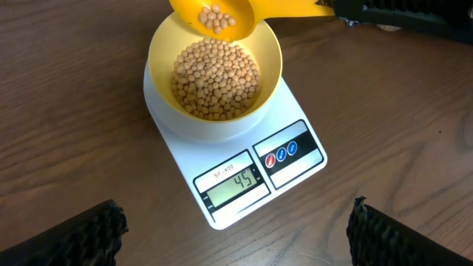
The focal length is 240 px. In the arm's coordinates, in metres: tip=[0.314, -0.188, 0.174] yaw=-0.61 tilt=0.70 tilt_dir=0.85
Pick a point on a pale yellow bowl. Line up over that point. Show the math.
Pale yellow bowl: at (174, 36)
Spot straight below the gripper: (222, 202)
Error right in the image ≈ -0.051 m
Error up in the image ≈ 0.155 m
Image right, in the arm's axes = (cos(yaw), sin(yaw)) = (cos(-0.61), sin(-0.61)) = (0.820, -0.573)
Image up, in the arm's axes = (-sin(yaw), cos(yaw)) = (0.573, 0.820)
Move = error right × image right + error up × image up = -0.051 × (0.820, -0.573) + 0.155 × (0.573, 0.820) = (0.047, 0.156) m
Target = tip + move = (0.314, -0.188) + (0.047, 0.156) = (0.361, -0.032) m
Length of the move = √(0.047² + 0.156²) = 0.163 m
Lined up to begin with (within 0.02 m)? 0.163 ≥ 0.02, so no
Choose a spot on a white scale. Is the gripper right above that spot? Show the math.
White scale: at (239, 171)
Spot straight below the gripper: (222, 202)
Error right in the image ≈ 0.018 m
Error up in the image ≈ 0.032 m
Image right, in the arm's axes = (cos(yaw), sin(yaw)) = (cos(-0.61), sin(-0.61)) = (0.820, -0.573)
Image up, in the arm's axes = (-sin(yaw), cos(yaw)) = (0.573, 0.820)
Move = error right × image right + error up × image up = 0.018 × (0.820, -0.573) + 0.032 × (0.573, 0.820) = (0.033, 0.016) m
Target = tip + move = (0.314, -0.188) + (0.033, 0.016) = (0.347, -0.172) m
Length of the move = √(0.033² + 0.016²) = 0.037 m
Lined up (within 0.02 m)? 0.037 ≥ 0.02, so no
